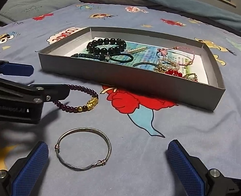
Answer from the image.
The camera is separated from the grey shallow box at pixel (128, 81) by 19.4cm.
Of pixel (63, 30) and pixel (148, 91), the camera is farther from pixel (63, 30).
The range from the camera to the gold charm at pixel (92, 103) is 17.2cm.
Going straight from pixel (165, 178) to the gold charm at pixel (92, 103) covers 11.3cm.
Of pixel (45, 124) and pixel (142, 195), the one in front from the camera's view is pixel (142, 195).
From the lens, pixel (22, 140) is about 12.5cm away.
The distance from the camera to pixel (165, 178) is 10.4cm.
